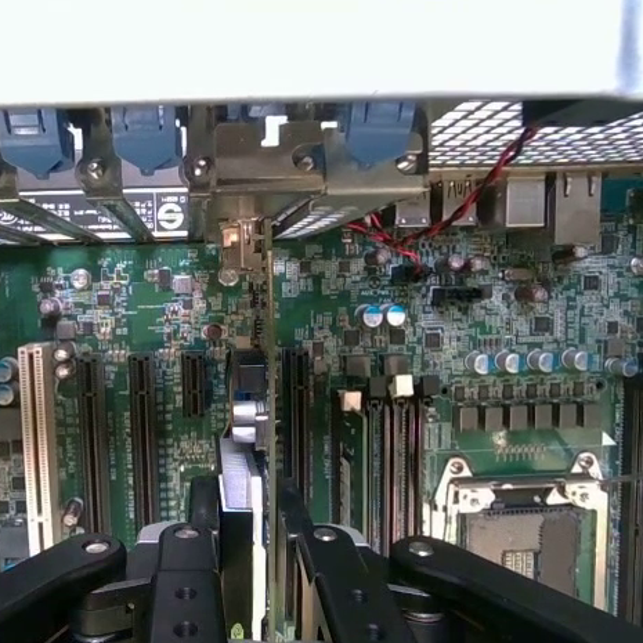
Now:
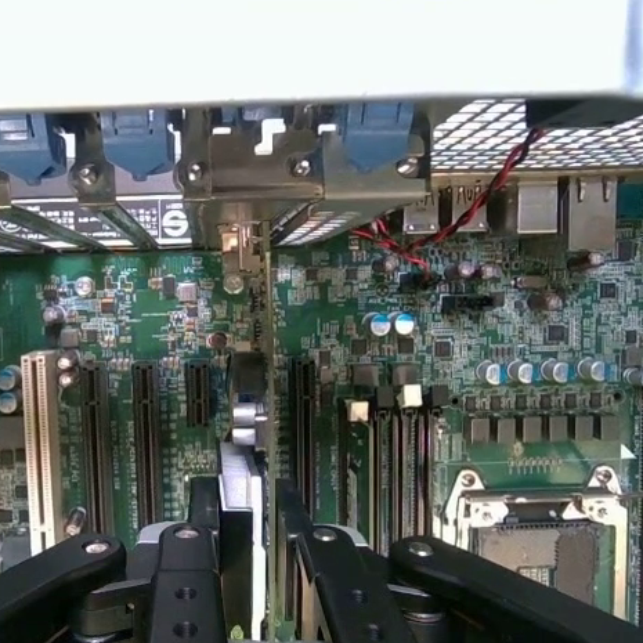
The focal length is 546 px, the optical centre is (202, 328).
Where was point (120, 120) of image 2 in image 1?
[131, 116]
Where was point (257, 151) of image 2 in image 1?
[263, 146]
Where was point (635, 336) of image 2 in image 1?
[616, 327]
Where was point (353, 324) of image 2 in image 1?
[346, 315]
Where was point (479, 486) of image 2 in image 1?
[467, 473]
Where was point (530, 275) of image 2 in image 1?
[517, 268]
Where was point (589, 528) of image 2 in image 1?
[572, 513]
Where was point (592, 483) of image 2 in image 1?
[575, 469]
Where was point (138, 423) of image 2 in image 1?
[135, 414]
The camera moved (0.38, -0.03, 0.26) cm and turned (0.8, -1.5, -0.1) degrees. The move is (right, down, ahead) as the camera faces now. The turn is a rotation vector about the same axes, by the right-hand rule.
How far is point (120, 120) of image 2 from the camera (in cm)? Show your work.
Match in image 1: (131, 116)
Lens distortion: small
With the camera's turn undone = (131, 116) rotated by (-0.8, 1.5, 0.1) degrees = (146, 125)
Parallax in x = 146 - 120 = 26 px
Pixels from centre = 146 - 202 = -56 px
Depth = (focal length * move right - pixels from centre * move ahead) / parallax = (546 * 0.38 - (-56) * 0.26) / 26 = (207.48 - (-14.56)) / 26 = 222.04 / 26 = 8.5 cm
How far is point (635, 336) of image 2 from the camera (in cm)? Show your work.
Match in image 1: (616, 327)
Lens distortion: too large to triangulate
Depth by eye: about 21.5 cm
